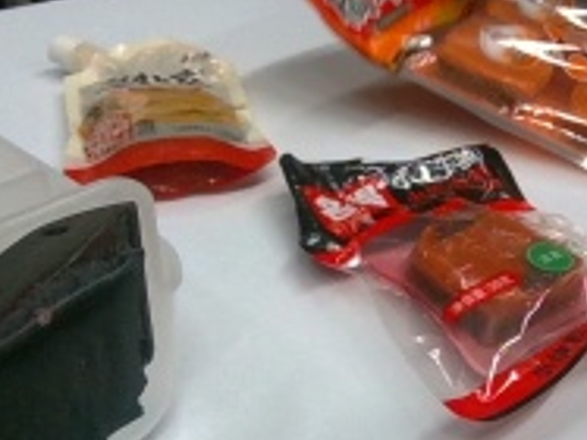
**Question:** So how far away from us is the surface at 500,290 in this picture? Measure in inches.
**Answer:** approximately 8.8 inches

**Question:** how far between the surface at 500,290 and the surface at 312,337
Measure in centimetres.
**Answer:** approximately 6.6 centimetres

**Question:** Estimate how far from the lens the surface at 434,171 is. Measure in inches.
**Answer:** approximately 11.9 inches

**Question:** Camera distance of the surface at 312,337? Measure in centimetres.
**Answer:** approximately 23.7 centimetres

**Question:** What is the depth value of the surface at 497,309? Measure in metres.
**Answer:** approximately 0.218 metres

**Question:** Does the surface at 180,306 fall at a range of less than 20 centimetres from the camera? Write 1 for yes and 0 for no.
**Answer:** 0

